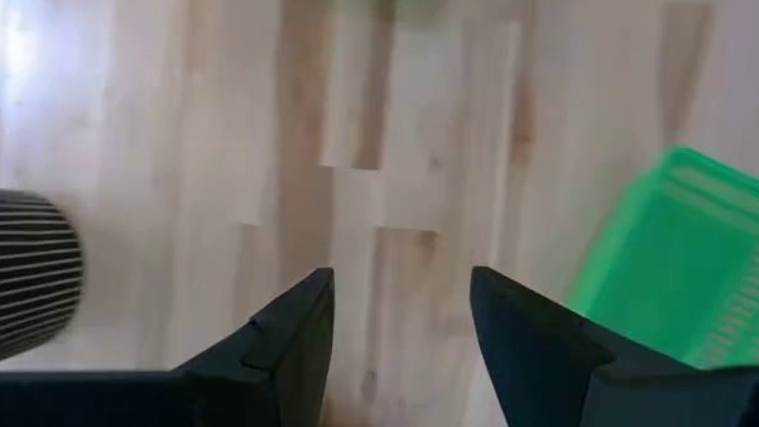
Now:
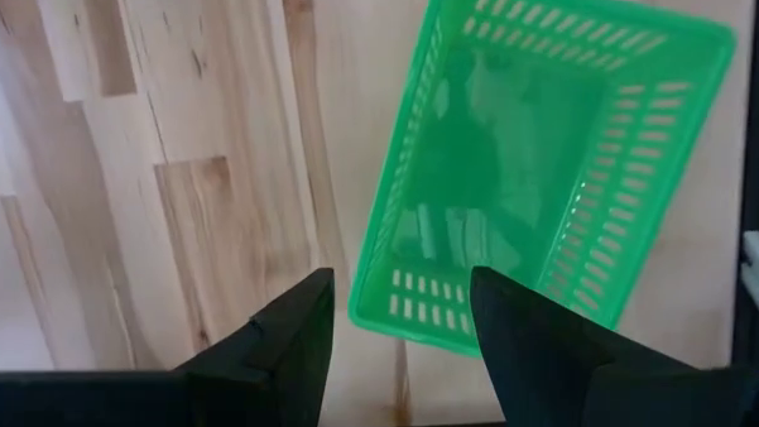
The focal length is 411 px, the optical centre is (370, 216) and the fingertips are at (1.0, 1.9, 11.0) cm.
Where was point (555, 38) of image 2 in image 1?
[726, 206]
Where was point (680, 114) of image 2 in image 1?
out of view
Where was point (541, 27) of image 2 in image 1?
[716, 196]
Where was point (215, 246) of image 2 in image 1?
[406, 301]
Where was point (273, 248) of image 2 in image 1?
[454, 311]
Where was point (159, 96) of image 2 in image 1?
[396, 177]
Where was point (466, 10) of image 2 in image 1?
[667, 174]
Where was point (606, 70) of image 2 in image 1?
[752, 234]
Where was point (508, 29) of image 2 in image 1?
[693, 194]
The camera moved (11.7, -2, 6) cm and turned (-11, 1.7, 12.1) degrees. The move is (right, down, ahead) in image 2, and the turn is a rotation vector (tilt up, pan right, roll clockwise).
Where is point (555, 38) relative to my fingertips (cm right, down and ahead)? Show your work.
Match in image 1: (726, 206)
Lens distortion: small
With the camera's turn undone = (726, 206) rotated by (11, -1.7, -12.1) degrees = (701, 52)
Shift in x = 701 - 555 = 146 px
Pixels from centre = 701 - 370 = 331 px
Depth = (focal length · move right - pixels from centre · move ahead) / shift = (411 · 11.7 - 331 · 6) / 146 = (4808.7 - 1986) / 146 = 2822.7 / 146 = 19.3 cm
Right of the camera ≈ 8.8 cm
Down from the camera ≈ -8.5 cm
From the fingertips = (right, down, depth) - fingertips = (8.8, -8.5, 19.3) - (1.0, 1.9, 11.0) = (7.8, -10.4, 8.3) cm
Would closing now pinch that exact spot? no
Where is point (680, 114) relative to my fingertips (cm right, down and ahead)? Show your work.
Match in image 1: out of view, so can't triangulate
Depth by eye ≈ 16.4 cm
Right of the camera ≈ 12.5 cm
Down from the camera ≈ -4.2 cm
From the fingertips = (right, down, depth) - fingertips = (12.5, -4.2, 16.4) - (1.0, 1.9, 11.0) = (11.5, -6.1, 5.4) cm
Would closing now pinch that exact spot? no
